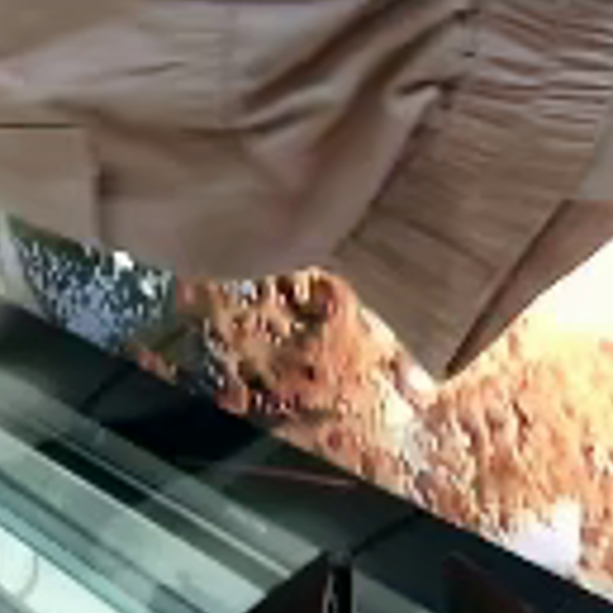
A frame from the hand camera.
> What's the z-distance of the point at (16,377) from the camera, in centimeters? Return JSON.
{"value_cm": 44.7}
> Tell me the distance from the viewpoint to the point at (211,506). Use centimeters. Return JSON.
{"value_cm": 38.9}
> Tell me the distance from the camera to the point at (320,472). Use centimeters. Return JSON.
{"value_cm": 35.1}
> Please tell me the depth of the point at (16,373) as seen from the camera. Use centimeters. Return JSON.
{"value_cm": 44.6}
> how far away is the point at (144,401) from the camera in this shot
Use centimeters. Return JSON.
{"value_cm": 39.8}
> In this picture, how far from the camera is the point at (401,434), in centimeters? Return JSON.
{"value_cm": 32.5}
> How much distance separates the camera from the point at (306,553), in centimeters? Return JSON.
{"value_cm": 36.4}
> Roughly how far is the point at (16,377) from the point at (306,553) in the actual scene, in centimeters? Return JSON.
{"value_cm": 15.6}
